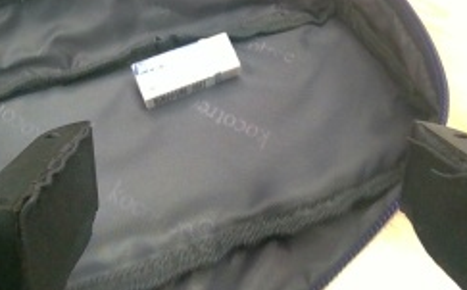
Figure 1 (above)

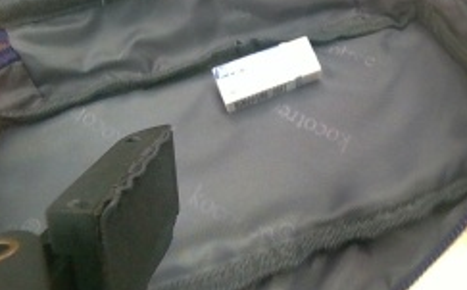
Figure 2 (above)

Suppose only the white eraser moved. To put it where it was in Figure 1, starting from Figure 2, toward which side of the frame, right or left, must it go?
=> left
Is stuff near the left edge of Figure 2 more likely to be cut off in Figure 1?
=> yes
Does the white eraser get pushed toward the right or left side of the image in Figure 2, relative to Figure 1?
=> right
